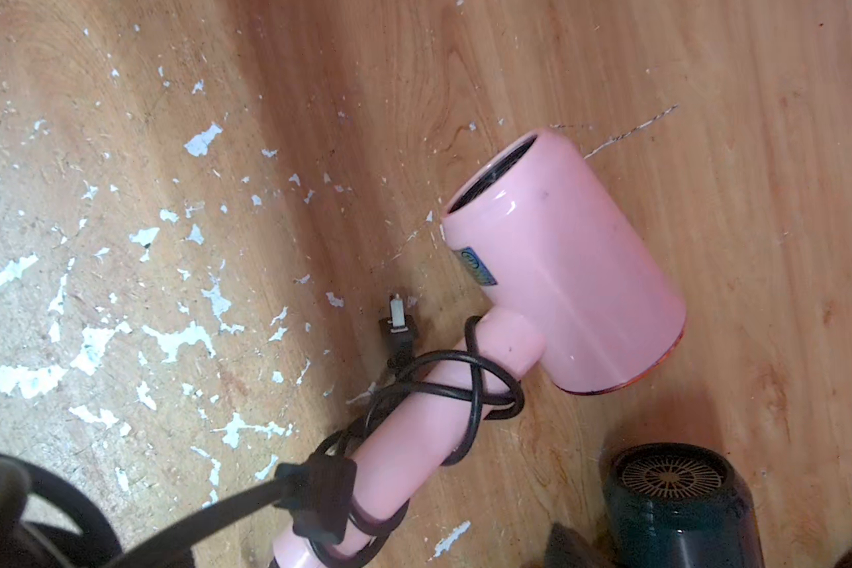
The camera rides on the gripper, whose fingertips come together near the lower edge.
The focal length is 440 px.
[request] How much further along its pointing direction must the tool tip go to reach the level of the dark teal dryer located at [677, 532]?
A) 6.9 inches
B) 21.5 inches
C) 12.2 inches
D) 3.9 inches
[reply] D)
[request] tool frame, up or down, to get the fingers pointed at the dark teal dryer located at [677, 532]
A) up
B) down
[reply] B)
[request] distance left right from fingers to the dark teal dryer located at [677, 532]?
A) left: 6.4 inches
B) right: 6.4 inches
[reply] B)
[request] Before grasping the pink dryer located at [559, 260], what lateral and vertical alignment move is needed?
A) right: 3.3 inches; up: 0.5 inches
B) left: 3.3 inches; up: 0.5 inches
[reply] A)
